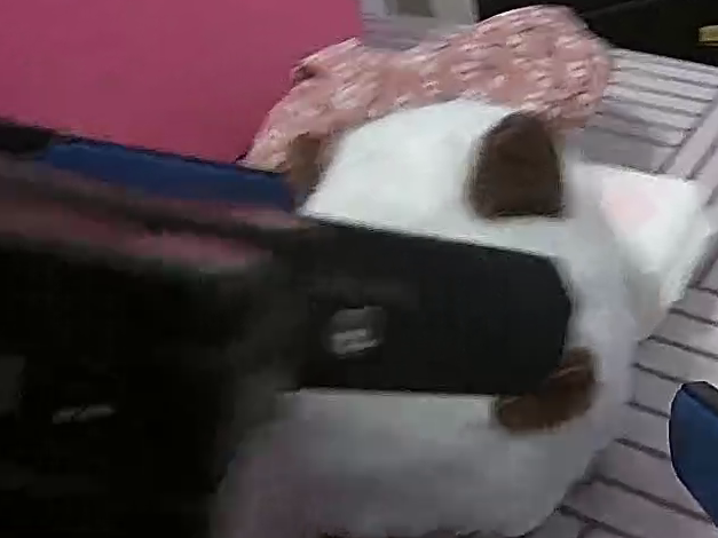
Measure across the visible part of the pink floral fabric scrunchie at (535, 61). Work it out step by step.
Actual span ≈ 9.3 cm
Edge pixels: (276, 106), (610, 60)
Apparent span = √((610 - 276)² + (106 - 60)²) = 337 px
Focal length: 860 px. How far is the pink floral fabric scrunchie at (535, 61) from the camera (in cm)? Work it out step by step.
Distance from the camera = focal length · actual span / apparent span = 860 · 9.3 / 337 = 23.7 cm
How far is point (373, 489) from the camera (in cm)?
13.7
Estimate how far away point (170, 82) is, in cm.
26.5
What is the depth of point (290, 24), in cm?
30.7
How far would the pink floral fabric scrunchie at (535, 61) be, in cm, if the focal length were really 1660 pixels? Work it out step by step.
Distance from the camera = focal length · actual span / apparent span = 1660 · 9.3 / 337 = 45.8 cm
